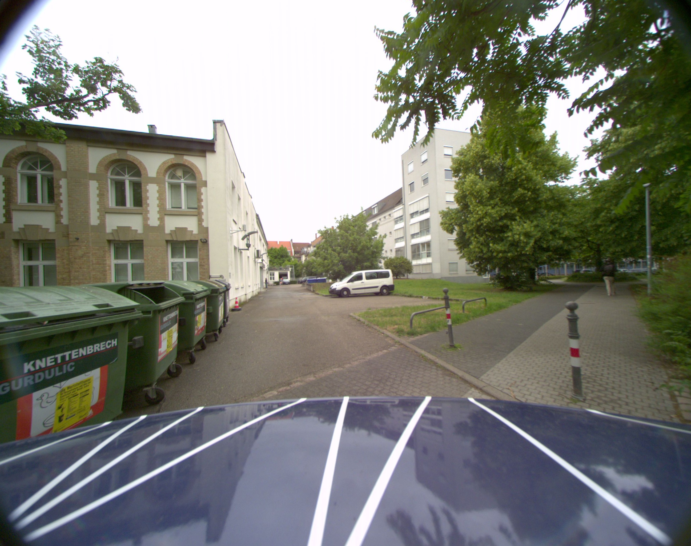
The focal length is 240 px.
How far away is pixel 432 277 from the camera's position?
3282cm

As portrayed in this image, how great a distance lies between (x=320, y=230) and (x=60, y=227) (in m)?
19.7

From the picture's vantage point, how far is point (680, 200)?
192cm

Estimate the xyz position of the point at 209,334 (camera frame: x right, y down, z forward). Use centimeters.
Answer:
(-309, 133, 545)

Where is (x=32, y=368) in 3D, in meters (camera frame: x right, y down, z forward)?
(-1.93, 0.57, 1.49)

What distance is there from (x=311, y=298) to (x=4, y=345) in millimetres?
17310

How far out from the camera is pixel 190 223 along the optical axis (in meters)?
10.9

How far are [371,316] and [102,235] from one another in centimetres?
1151

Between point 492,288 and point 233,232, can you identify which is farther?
point 492,288

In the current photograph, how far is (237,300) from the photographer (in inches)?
526

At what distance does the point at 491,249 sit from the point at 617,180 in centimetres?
1324

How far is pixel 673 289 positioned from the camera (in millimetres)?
3684

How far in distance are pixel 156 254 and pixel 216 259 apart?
2.39 m

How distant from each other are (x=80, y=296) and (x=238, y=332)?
809 centimetres

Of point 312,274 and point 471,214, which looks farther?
point 312,274

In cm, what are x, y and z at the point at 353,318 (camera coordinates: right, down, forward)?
(23, 148, 841)

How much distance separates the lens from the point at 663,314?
363cm

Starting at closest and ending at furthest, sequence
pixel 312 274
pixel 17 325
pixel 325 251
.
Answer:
pixel 17 325 < pixel 325 251 < pixel 312 274

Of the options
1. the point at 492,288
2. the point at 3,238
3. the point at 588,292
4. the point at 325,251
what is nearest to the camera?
the point at 3,238

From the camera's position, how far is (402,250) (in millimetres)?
38899

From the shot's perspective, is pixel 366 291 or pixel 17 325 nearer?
pixel 17 325

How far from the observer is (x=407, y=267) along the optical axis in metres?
32.2

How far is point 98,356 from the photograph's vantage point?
198 cm
